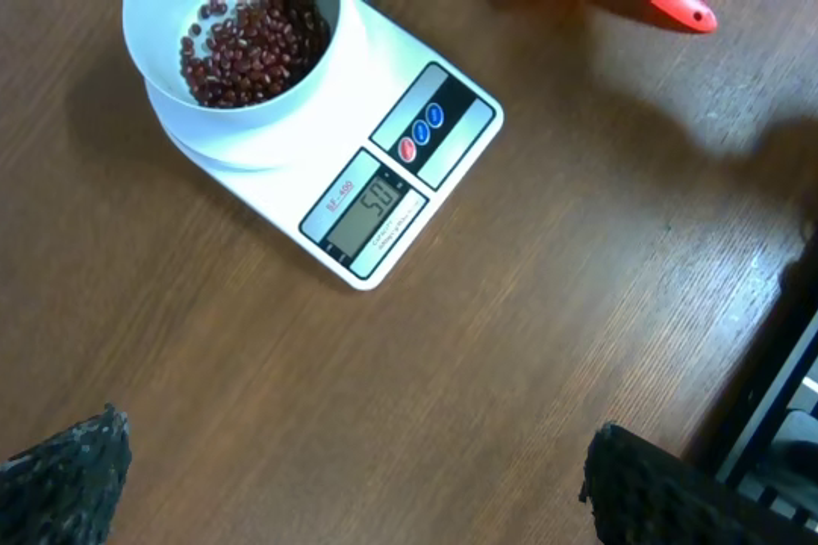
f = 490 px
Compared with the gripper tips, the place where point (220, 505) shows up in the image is lower.
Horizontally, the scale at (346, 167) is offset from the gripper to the left.
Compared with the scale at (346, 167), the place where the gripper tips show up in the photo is lower.
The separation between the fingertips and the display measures 24 cm.
